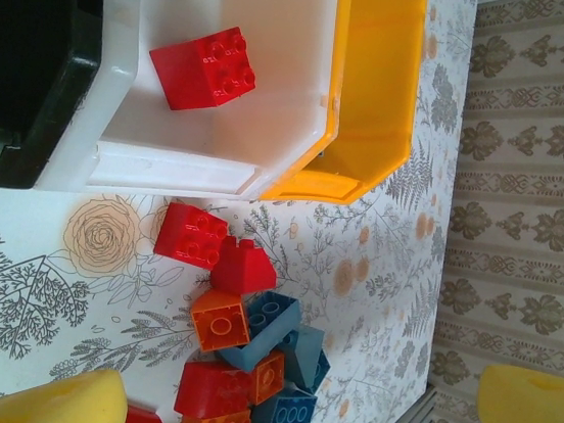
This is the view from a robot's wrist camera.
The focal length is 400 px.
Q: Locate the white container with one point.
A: column 169, row 168
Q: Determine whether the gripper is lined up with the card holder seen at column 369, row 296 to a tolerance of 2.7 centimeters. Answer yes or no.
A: No card holder in view, so I can't say.
